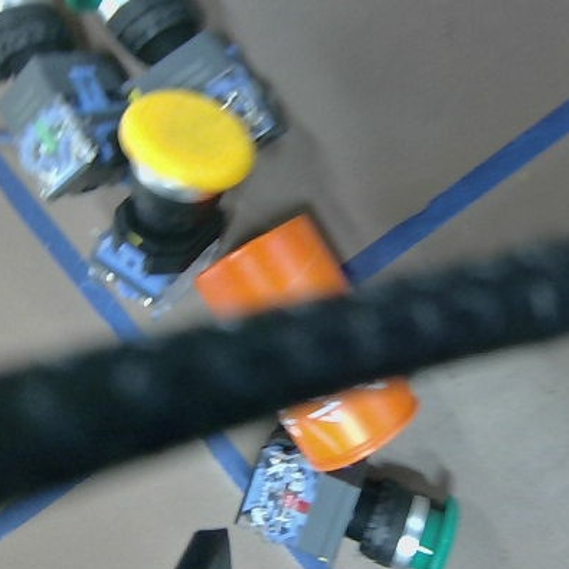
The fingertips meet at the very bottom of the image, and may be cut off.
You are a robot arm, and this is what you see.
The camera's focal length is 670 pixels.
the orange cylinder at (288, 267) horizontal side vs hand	left
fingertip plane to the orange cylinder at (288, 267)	6.8 cm
